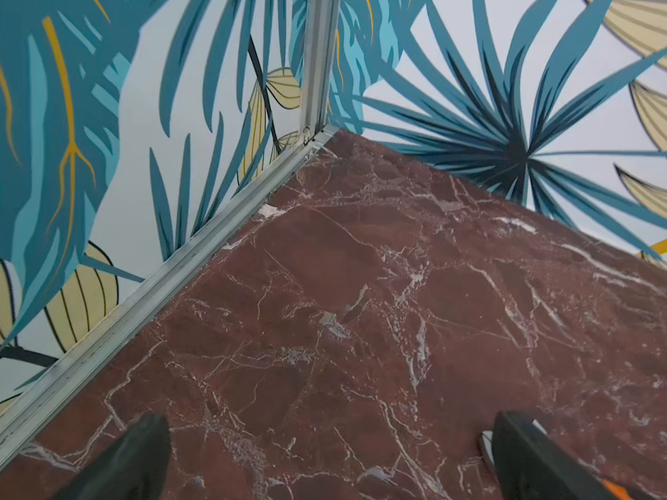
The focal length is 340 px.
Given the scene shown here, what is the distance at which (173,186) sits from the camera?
35.4 centimetres

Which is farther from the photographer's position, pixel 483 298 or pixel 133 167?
pixel 483 298

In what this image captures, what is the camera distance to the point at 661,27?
0.33 m

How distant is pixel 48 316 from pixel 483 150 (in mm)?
523

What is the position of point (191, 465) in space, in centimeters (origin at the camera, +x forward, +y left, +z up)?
(24.6, 10.0, -14.1)

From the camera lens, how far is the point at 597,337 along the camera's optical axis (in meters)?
0.36

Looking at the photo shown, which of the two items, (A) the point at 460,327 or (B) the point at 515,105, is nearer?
(A) the point at 460,327

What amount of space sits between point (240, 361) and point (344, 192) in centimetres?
23.5

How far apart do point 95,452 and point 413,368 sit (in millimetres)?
249

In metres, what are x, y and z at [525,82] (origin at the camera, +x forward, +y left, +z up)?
(0.409, -0.232, 0.190)

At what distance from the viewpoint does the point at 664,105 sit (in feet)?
1.20

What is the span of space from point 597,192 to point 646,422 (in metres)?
0.26

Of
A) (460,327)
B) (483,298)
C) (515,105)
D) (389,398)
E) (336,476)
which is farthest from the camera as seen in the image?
(515,105)

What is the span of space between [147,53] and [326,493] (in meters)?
0.34

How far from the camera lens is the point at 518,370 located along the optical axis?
0.33 m

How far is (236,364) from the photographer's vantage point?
292mm

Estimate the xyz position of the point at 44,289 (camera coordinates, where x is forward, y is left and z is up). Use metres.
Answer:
(0.271, 0.231, -0.029)

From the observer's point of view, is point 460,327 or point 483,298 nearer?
point 460,327

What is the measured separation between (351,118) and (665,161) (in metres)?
0.40

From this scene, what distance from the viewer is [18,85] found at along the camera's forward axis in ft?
0.65

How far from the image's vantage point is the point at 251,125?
43.6cm

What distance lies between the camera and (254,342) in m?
0.30

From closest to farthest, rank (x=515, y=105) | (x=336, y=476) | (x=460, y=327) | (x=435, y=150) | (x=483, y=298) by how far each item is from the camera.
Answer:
(x=336, y=476), (x=460, y=327), (x=483, y=298), (x=515, y=105), (x=435, y=150)
